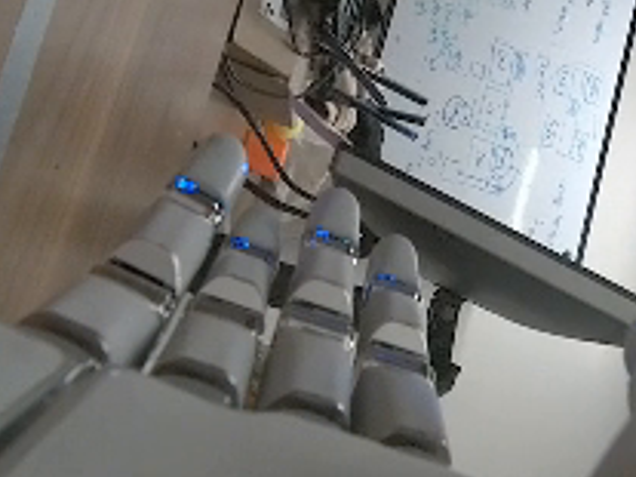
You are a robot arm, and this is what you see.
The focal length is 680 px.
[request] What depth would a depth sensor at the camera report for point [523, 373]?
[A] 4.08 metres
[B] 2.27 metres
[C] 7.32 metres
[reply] [B]
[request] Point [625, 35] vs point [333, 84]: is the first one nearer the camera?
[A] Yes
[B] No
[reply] [B]
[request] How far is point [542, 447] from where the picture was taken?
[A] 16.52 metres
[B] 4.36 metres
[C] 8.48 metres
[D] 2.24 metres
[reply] [D]
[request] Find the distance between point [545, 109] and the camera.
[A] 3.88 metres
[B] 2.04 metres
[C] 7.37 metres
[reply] [B]
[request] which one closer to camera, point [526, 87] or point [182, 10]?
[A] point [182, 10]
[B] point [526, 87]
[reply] [A]
